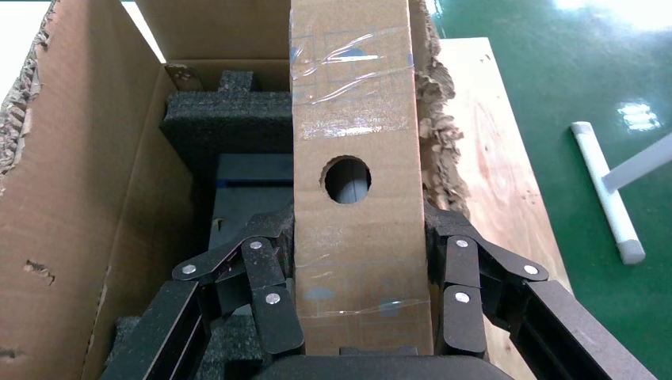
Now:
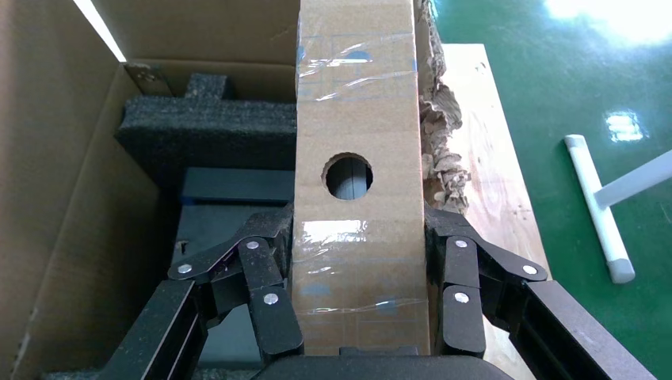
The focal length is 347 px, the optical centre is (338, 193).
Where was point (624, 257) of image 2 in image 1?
[633, 238]
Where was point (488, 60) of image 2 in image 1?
[493, 52]
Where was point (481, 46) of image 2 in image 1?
[485, 39]
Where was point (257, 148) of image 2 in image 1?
[281, 133]
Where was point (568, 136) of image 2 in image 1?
[575, 123]
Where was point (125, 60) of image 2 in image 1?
[165, 62]
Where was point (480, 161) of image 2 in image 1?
[487, 149]
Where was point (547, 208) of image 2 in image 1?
[556, 194]
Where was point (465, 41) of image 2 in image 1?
[469, 35]
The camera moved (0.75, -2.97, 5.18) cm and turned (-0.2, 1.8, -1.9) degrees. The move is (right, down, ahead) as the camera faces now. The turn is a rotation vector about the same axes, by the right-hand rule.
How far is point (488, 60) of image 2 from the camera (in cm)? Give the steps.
Same point in image 1: (493, 52)
Lens distortion: small
Without the rotation = (493, 52) rotated by (0.2, -1.8, 1.9) degrees = (485, 57)
Parallax in x = 485 − 488 = -3 px, too small to triangulate
Depth ≈ 146.6 cm
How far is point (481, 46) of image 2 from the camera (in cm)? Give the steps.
Same point in image 1: (485, 39)
Lens distortion: small
Without the rotation = (485, 39) rotated by (0.2, -1.8, 1.9) degrees = (477, 44)
Parallax in x = 477 − 481 = -4 px, too small to triangulate
Depth ≈ 142.2 cm
